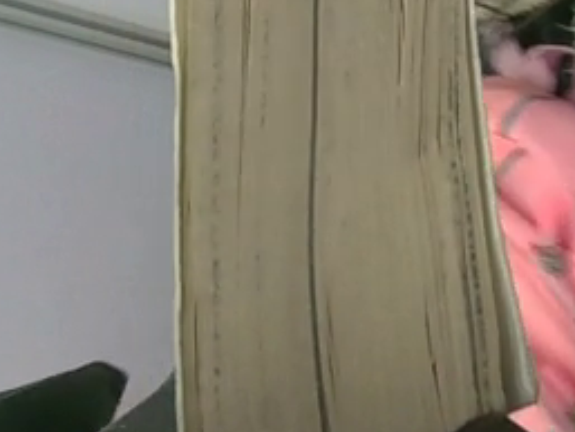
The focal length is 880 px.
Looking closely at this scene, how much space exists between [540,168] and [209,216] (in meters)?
0.387

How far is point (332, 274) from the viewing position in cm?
8.7

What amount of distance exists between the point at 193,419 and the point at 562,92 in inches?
19.43

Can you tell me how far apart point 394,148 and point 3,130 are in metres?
0.877

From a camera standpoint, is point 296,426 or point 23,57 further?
point 23,57

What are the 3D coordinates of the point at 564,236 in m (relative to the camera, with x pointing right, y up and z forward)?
(0.136, -0.010, 0.422)

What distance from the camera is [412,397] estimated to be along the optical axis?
0.284ft

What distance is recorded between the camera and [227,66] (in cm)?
9.1

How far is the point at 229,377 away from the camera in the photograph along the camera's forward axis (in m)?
0.084

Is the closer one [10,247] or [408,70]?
[408,70]

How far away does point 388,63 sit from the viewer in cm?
9.3

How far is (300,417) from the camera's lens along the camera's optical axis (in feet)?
0.276

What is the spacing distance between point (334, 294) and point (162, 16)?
0.931m

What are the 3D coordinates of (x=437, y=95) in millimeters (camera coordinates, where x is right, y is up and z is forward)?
(16, 13, 93)

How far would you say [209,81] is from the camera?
0.296ft

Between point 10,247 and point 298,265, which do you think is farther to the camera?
point 10,247

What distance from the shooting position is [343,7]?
94mm

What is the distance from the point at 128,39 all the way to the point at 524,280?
667mm

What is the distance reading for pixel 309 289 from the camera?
87 mm

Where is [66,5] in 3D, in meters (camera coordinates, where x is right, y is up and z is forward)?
(-0.239, 0.228, 0.963)
